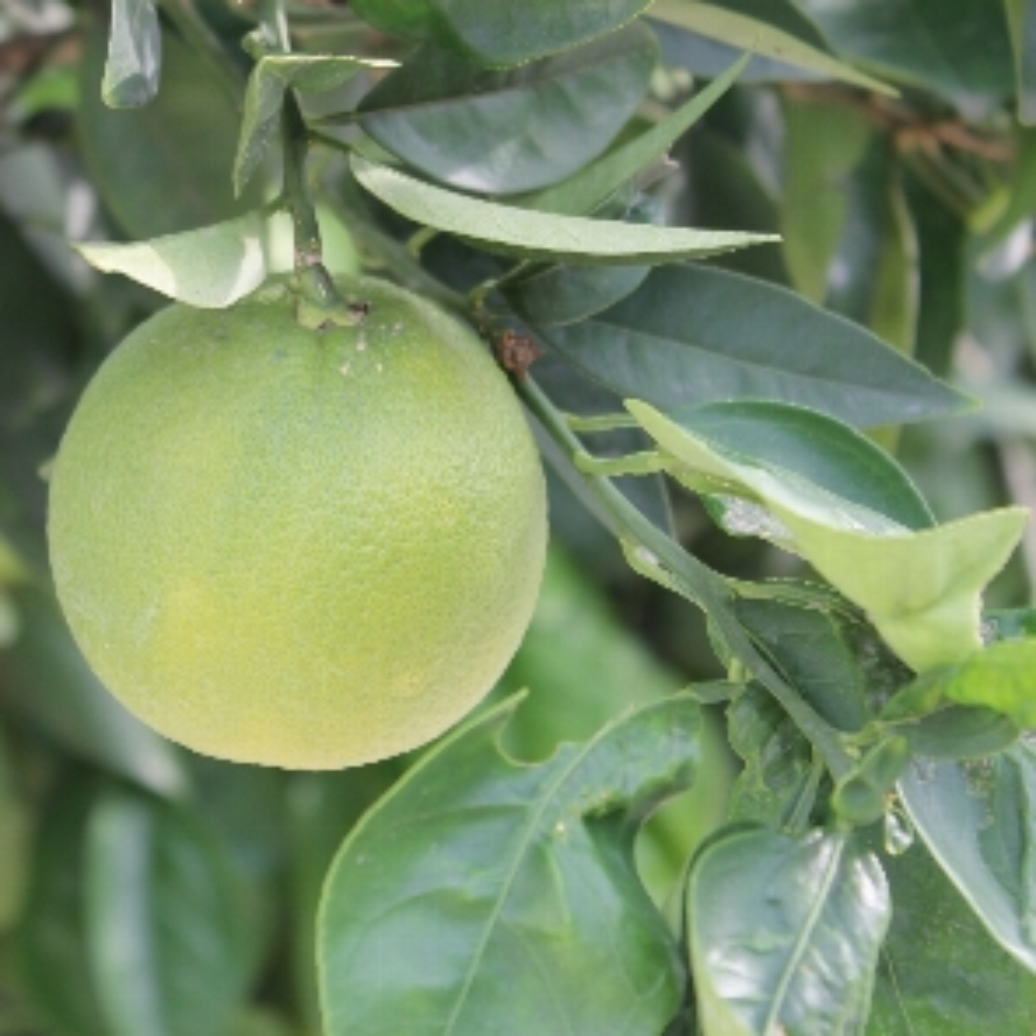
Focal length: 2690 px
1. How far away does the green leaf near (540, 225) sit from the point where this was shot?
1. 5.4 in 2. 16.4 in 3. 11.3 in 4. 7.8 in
2
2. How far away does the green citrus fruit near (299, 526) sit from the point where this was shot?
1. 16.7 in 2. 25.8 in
1
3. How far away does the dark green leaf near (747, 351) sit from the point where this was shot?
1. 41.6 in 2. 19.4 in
2
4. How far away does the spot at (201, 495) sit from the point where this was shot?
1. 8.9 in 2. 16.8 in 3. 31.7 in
2
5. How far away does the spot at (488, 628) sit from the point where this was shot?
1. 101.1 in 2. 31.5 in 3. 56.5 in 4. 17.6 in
4
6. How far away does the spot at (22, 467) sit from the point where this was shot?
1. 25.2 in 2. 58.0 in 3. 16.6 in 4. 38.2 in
1
